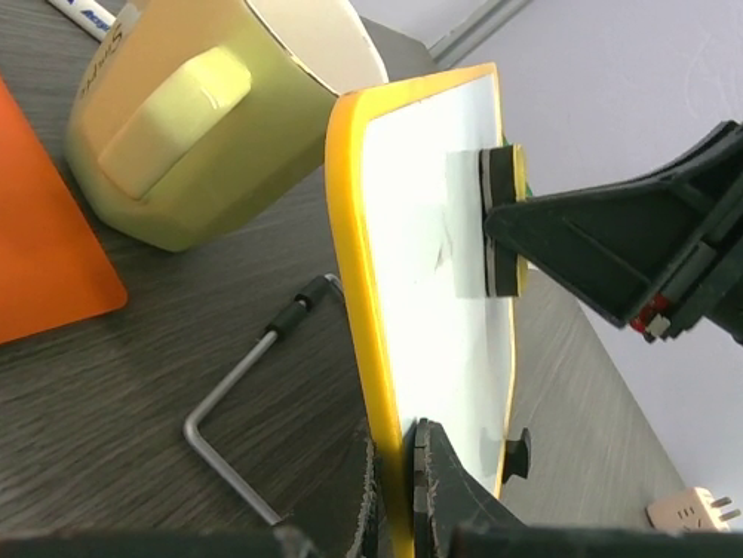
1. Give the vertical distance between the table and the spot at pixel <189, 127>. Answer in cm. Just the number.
8.6
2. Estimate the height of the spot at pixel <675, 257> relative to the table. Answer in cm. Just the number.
16.5
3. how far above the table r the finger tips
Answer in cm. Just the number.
10.0
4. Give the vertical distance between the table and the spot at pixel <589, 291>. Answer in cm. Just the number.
12.7
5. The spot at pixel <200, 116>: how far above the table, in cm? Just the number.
9.0
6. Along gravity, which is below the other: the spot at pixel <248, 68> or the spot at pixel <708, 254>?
spot at pixel <248, 68>
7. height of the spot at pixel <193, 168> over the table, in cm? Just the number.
6.0
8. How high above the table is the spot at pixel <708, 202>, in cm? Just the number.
18.6
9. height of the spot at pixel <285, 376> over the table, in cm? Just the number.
0.0
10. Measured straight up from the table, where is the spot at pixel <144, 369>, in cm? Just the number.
0.0
